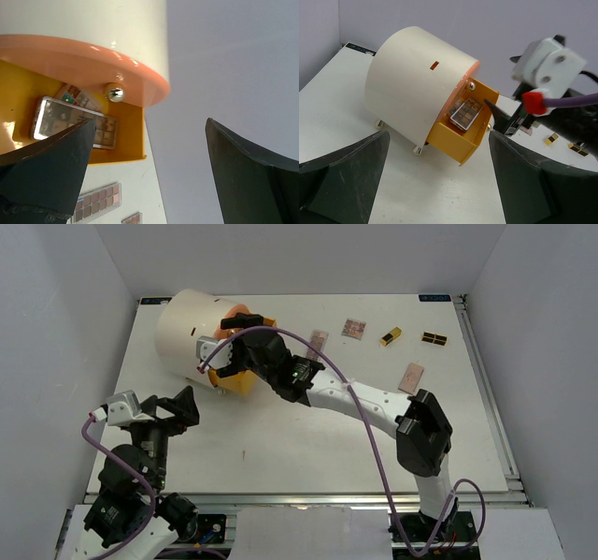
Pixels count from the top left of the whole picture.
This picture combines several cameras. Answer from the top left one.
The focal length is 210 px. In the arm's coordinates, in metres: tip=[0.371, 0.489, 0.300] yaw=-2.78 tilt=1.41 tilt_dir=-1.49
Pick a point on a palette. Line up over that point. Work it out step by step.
Palette: pixel (63, 116)
Going straight down, the gripper lands at: (20, 140)
Gap right in the picture ≈ 0.033 m
Gap up in the picture ≈ 0.034 m
Picture right, in the arm's axes = (cos(yaw), sin(yaw)) = (cos(-2.78), sin(-2.78)) = (-0.935, -0.354)
Picture up, in the arm's axes = (-sin(yaw), cos(yaw)) = (0.354, -0.935)
Move = gap right × picture right + gap up × picture up = 0.033 × (-0.935, -0.354) + 0.034 × (0.354, -0.935) = (-0.019, -0.043) m
New position = tip + move = (0.371, 0.489) + (-0.019, -0.043) = (0.352, 0.446) m
Distance to move = √((-0.019)² + (-0.043)²) = 0.047 m
Lined up before the move (within 0.02 m)? 0.047 ≥ 0.02, so no
